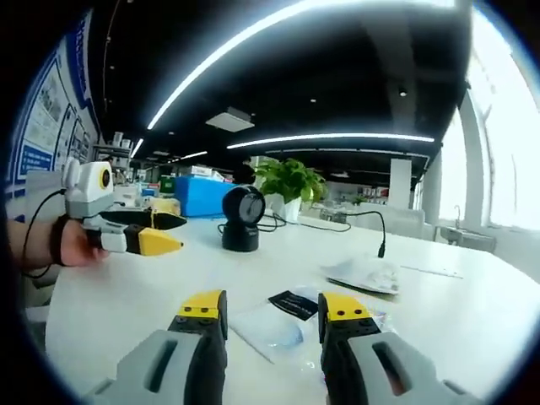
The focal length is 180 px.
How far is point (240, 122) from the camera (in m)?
3.77
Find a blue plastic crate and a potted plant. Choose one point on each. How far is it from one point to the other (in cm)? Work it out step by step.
Blue plastic crate: pixel (199, 196), depth ≈ 60.2 cm
Potted plant: pixel (291, 183), depth ≈ 82.2 cm
Offset across the image ≈ 35.1 cm
Depth offset = 82.2 - 60.2 = 22.0 cm
Total distance = sqrt(offset across the image^2 + depth offset^2) = sqrt(35.1^2 + 22.0^2) = 41.4 cm
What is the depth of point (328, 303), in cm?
8.8
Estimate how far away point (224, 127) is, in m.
4.10
